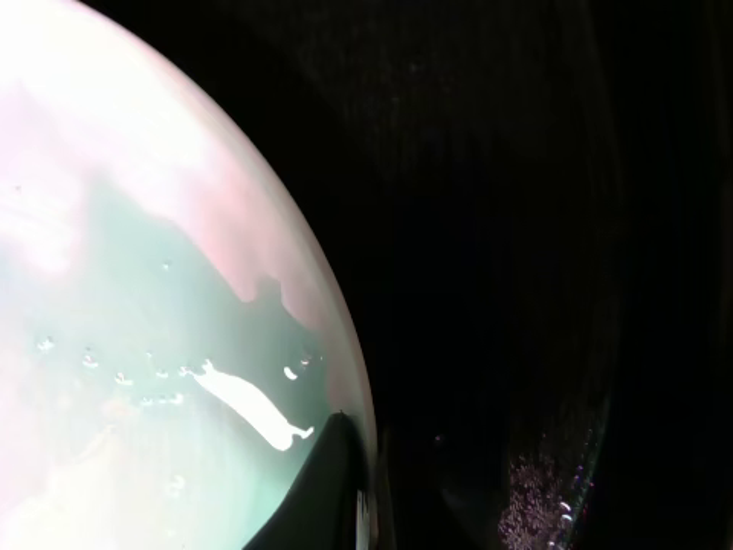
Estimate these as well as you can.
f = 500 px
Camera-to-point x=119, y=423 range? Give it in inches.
4 inches

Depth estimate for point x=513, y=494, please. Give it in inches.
4 inches

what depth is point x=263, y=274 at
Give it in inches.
4 inches

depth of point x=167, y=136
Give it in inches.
4 inches

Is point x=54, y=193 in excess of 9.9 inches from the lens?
no

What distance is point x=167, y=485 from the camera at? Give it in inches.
4 inches

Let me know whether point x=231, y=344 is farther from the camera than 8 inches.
no

